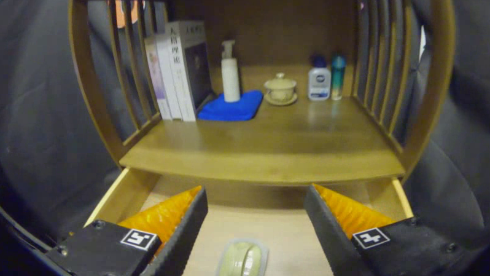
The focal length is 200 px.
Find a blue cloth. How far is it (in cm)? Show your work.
Pixel: (230, 107)
Endpoints: (201, 110), (259, 104)
Apparent size = √((259 - 201)² + (110 - 104)²) = 58 px
True size ≈ 14.8 cm
Depth = focal length × true size / apparent size = 200 × 14.8 / 58 = 51.0 cm
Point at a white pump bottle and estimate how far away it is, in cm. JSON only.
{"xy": [230, 72], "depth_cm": 51.8}
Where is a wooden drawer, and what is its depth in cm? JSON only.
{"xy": [290, 232], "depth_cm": 27.6}
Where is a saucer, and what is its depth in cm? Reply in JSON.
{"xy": [282, 101], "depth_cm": 51.2}
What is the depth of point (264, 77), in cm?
56.1
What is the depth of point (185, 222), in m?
0.089
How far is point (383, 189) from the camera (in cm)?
27.4
